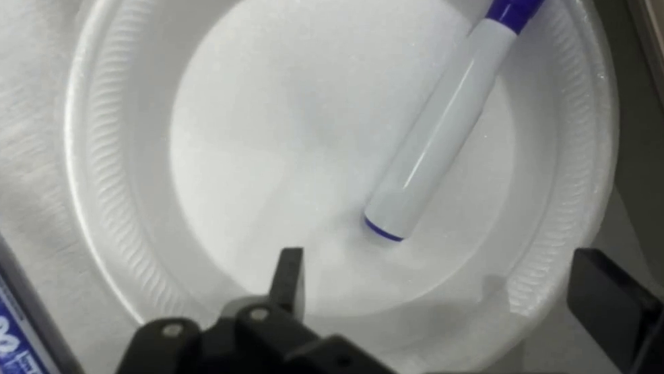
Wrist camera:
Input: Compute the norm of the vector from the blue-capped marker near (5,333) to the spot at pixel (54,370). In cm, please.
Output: 2.6cm
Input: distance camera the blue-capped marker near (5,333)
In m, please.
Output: 0.205m
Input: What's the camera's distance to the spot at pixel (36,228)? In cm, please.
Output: 21.5cm
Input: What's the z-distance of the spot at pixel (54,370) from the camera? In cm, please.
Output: 21.6cm
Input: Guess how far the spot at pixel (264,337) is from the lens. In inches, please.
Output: 4.2in
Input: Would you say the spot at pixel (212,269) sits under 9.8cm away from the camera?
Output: no
